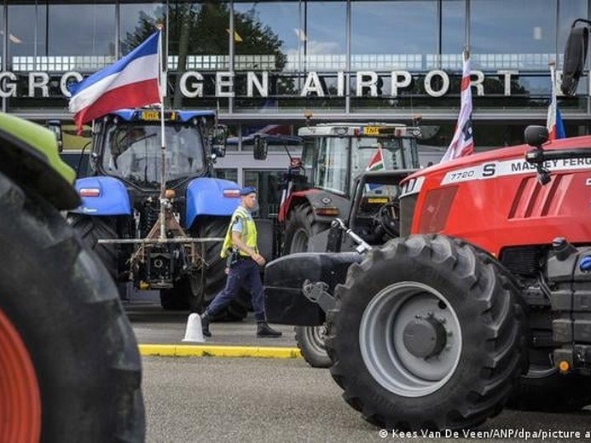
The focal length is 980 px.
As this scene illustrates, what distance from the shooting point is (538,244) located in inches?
246

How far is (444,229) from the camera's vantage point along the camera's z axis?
23.4 feet

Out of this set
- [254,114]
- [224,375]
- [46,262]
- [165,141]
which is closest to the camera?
[46,262]

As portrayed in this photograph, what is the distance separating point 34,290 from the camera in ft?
8.32

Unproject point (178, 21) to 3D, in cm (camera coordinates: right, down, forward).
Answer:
(-256, -438, 2131)

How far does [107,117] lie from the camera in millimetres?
13706

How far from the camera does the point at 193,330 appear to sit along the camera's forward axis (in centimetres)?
1074

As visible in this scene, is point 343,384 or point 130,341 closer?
point 130,341

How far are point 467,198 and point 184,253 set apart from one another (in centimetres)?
667

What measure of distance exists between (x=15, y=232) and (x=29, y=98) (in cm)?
1956

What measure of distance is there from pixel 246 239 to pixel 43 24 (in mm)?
12433

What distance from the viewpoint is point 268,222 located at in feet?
51.3

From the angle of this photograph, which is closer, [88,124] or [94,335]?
[94,335]

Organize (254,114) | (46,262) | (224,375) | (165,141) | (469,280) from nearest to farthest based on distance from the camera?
1. (46,262)
2. (469,280)
3. (224,375)
4. (165,141)
5. (254,114)

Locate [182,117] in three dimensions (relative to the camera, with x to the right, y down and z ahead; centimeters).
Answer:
(-161, -148, 1390)

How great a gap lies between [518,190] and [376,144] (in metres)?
9.06

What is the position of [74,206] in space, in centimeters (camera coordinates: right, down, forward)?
(-65, -4, 287)

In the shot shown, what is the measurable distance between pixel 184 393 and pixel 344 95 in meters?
14.1

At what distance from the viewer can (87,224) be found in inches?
490

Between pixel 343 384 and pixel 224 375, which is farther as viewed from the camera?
pixel 224 375

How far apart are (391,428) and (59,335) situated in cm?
387

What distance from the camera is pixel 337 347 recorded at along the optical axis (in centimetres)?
628

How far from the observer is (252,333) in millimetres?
12015
